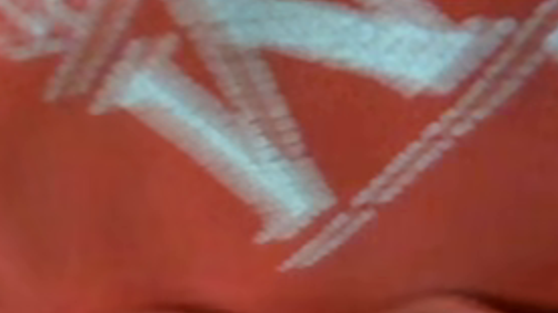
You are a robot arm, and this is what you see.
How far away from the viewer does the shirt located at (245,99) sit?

The shirt located at (245,99) sits about 10.6 cm away.

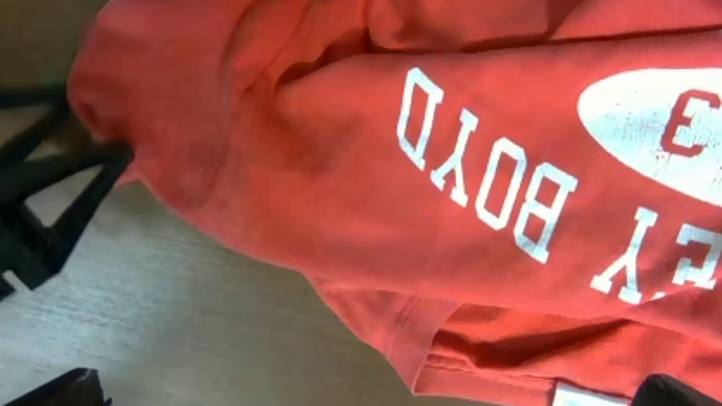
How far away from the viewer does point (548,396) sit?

Point (548,396) sits about 29.2 cm away.

